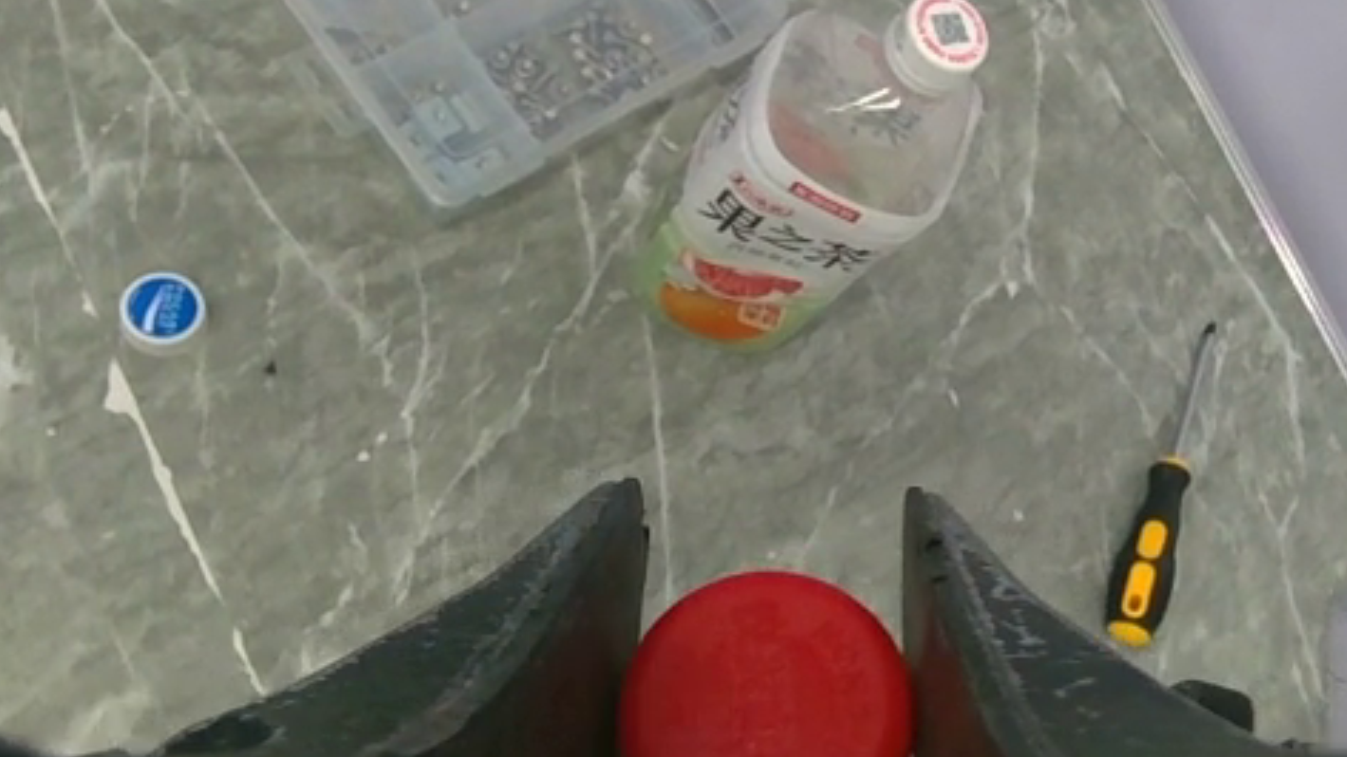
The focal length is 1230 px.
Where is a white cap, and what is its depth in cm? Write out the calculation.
Pixel: (938, 32)
Endpoints: (903, 83), (969, 5)
Apparent size = √((969 − 903)² + (83 − 5)²) = 102 px
Physical size ≈ 3.3 cm
Depth = focal length × physical size ÷ apparent size = 1230 × 3.3 ÷ 102 = 39.8 cm
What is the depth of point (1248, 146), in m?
0.789
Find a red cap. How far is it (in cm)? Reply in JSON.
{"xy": [761, 724], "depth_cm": 12.5}
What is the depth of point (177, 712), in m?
0.447
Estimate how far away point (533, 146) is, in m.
0.526
